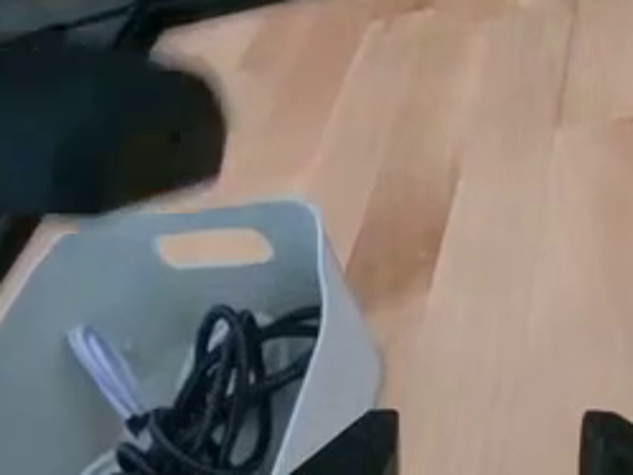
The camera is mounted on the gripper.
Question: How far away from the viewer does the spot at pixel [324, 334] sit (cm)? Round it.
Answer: 30 cm

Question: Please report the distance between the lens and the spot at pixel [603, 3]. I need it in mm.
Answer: 482 mm

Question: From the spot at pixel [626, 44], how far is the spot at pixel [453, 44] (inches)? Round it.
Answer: 4 in

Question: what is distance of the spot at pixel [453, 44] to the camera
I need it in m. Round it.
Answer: 0.52 m

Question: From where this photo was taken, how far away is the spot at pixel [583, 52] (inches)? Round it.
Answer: 18 in

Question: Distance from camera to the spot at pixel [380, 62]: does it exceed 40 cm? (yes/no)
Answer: Yes

